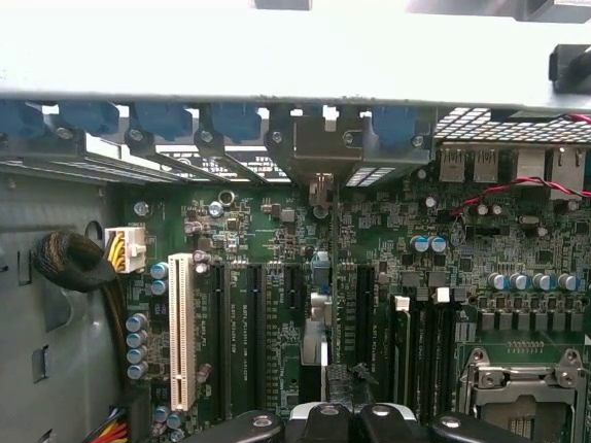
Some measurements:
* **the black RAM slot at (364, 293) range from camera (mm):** 227
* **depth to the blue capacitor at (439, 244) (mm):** 222
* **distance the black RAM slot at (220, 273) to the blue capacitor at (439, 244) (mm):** 121
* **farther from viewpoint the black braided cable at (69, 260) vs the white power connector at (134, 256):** white power connector
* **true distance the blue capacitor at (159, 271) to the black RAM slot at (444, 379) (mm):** 172
